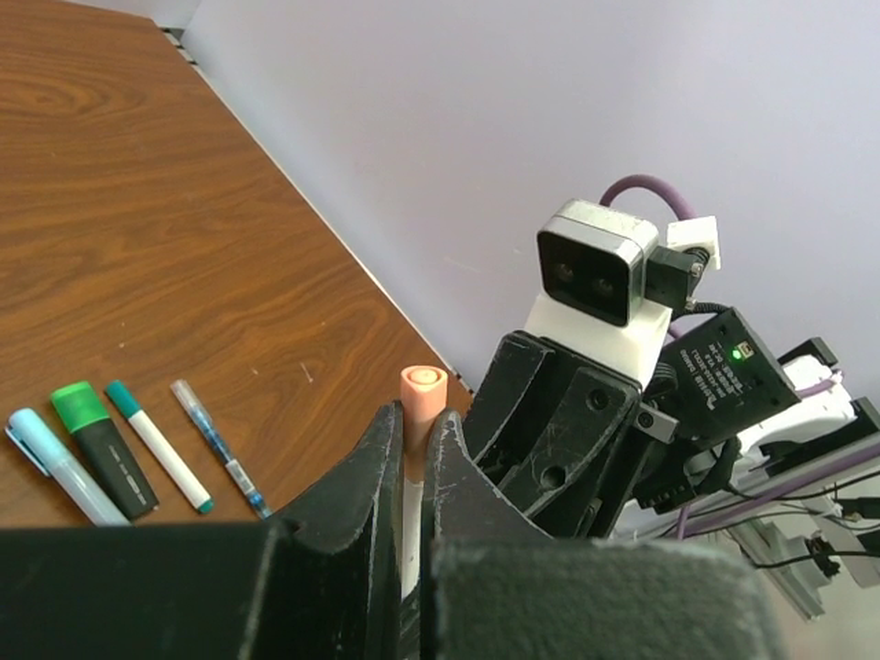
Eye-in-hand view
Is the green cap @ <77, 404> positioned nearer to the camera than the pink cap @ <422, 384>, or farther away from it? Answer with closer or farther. farther
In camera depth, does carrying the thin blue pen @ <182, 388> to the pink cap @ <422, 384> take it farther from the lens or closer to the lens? closer
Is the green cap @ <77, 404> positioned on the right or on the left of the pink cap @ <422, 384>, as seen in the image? left
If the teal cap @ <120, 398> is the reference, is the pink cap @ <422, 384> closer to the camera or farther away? closer
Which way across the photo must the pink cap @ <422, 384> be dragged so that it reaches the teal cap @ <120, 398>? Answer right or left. left
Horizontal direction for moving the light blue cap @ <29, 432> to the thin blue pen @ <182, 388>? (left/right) right
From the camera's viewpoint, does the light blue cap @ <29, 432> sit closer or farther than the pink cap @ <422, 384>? farther
